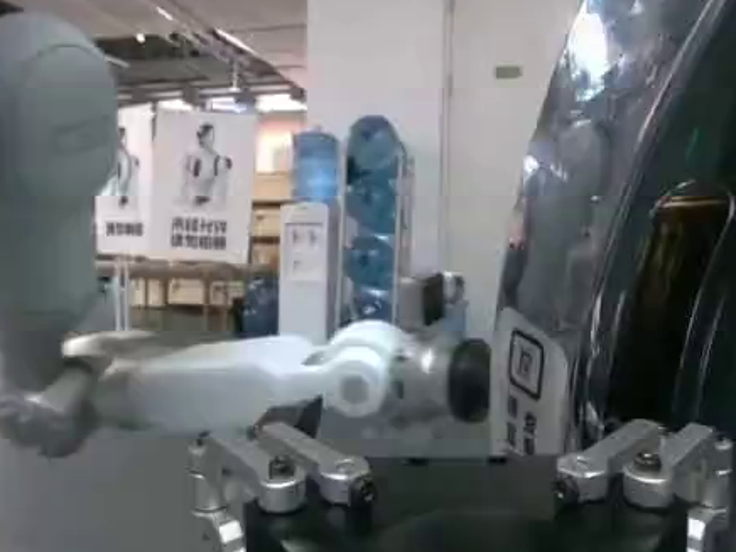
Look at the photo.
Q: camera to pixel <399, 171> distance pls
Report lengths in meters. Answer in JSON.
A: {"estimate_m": 3.38}
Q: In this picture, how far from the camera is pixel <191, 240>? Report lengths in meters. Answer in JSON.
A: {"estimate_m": 3.38}
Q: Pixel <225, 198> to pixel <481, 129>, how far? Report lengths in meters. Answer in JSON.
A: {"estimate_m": 1.65}
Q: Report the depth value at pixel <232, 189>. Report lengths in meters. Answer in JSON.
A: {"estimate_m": 3.40}
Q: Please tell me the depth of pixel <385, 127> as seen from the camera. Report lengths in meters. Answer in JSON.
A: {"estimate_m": 3.37}
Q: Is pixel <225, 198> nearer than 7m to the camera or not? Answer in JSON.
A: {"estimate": true}
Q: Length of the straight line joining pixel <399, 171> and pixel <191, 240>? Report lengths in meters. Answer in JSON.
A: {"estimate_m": 1.31}
